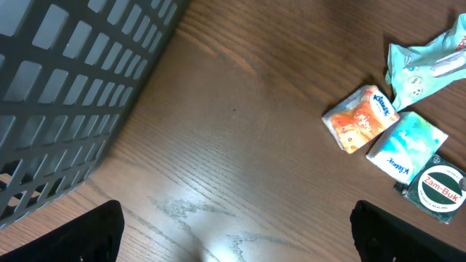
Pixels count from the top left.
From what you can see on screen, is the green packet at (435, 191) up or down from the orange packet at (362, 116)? down
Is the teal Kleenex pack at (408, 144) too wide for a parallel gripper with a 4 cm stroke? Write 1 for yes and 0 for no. 1
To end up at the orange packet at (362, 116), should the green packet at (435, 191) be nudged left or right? left
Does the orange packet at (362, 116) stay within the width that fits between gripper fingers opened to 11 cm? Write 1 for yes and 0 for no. 1
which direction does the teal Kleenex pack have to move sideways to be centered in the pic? left
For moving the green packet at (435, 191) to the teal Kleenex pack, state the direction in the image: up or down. up
